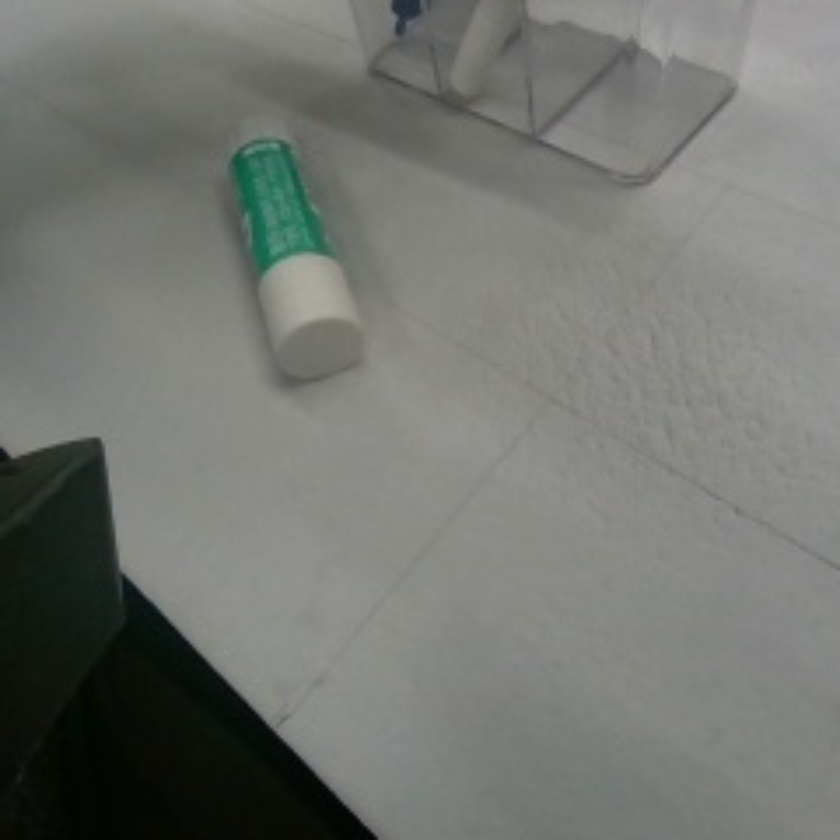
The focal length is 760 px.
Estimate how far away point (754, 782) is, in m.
0.155
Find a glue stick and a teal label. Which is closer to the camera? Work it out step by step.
Glue stick: at (309, 316), depth ≈ 20.5 cm
Teal label: at (278, 218), depth ≈ 22.7 cm
Comparison: 20.5 < 22.7
Closer to the camera: glue stick
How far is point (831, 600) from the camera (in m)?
0.169
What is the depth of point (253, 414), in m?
0.224
